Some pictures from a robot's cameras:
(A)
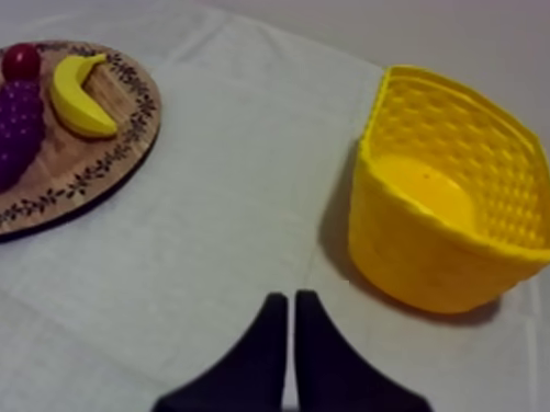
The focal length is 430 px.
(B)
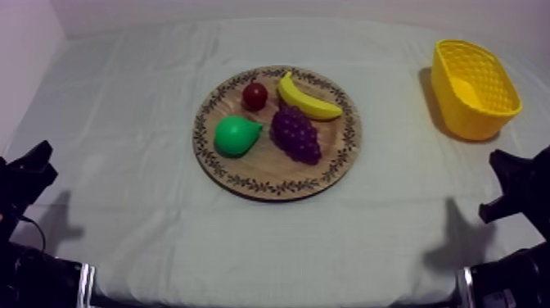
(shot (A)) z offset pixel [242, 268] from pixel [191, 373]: 2.5 in
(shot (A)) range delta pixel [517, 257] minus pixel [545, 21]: -9.4 in
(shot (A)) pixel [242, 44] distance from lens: 21.6 in
